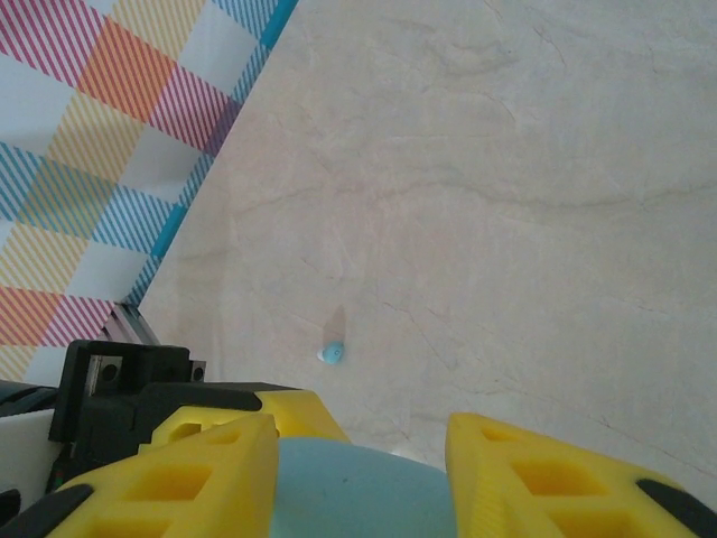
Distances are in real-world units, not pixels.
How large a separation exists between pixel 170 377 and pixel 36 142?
471 mm

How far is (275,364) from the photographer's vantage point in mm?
458

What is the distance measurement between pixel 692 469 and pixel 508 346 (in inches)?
4.96

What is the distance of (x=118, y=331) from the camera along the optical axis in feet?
2.115

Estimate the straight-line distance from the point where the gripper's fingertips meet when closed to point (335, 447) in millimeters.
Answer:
23

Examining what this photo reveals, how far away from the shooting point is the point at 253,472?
0.248 ft

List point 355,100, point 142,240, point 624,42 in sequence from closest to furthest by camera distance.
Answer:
1. point 624,42
2. point 355,100
3. point 142,240

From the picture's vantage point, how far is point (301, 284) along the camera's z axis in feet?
1.508

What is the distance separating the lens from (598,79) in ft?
1.086

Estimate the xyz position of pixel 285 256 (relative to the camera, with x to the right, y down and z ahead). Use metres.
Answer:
(-0.074, -0.016, 0.481)

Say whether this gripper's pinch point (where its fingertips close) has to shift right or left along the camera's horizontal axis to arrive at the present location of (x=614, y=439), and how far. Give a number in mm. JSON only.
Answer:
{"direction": "right", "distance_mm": 167}

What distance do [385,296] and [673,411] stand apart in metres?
0.222

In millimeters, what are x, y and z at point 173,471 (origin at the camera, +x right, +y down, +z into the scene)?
(-29, 32, 71)

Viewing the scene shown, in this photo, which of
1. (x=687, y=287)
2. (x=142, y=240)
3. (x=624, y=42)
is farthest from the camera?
(x=142, y=240)

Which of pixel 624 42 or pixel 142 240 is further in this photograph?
pixel 142 240

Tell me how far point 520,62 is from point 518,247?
6.37 inches

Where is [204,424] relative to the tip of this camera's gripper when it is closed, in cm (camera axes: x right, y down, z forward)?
(-4.7, 1.2, 4.1)

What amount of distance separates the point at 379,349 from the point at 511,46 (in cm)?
28.8

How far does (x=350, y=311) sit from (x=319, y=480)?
12.52 inches

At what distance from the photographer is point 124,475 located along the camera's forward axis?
6.6 centimetres

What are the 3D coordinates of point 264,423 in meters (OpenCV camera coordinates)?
(-0.017, 0.030, 0.085)

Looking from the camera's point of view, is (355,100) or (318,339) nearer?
(318,339)

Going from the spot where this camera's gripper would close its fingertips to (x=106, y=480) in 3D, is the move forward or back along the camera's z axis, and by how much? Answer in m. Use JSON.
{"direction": "back", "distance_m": 0.028}

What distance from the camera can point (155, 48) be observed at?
0.533m

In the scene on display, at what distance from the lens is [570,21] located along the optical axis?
35.2 centimetres

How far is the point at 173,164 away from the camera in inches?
24.33

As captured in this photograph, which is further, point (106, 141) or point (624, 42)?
point (106, 141)
